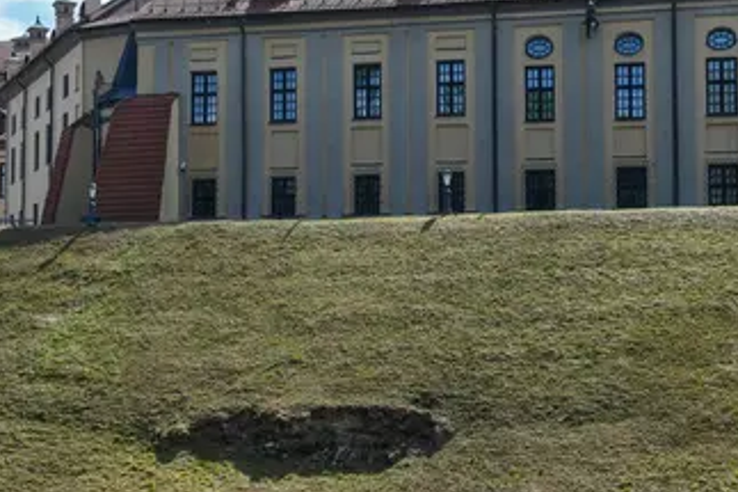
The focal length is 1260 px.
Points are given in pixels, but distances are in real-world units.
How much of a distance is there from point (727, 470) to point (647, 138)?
2206 cm

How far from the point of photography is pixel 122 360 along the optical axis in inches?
1132

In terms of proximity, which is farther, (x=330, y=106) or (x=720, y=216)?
(x=330, y=106)

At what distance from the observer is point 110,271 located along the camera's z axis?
3424 cm

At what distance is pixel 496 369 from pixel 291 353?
480 cm

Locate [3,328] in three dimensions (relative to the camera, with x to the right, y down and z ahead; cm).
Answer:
(-884, 200, 3129)

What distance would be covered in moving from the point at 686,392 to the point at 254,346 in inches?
388

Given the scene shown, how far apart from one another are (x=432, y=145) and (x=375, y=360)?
1773 centimetres

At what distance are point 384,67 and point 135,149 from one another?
29.7ft

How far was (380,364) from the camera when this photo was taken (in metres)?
26.8

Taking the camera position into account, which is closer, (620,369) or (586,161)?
(620,369)

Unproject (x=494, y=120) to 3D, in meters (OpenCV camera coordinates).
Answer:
(4.31, -4.30, 43.20)

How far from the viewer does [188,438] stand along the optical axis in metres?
25.3

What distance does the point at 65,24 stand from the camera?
59633mm

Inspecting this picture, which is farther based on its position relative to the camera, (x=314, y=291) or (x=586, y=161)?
(x=586, y=161)

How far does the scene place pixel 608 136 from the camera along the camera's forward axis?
4208 centimetres

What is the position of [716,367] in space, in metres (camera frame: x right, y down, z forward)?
(6.89, 2.40, 24.65)

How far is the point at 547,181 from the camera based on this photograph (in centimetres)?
4262

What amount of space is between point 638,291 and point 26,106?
126ft

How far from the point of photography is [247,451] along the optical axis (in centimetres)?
2479

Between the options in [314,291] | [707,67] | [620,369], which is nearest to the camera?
[620,369]

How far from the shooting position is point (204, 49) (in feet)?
152

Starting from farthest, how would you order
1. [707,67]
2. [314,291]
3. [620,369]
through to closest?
[707,67], [314,291], [620,369]
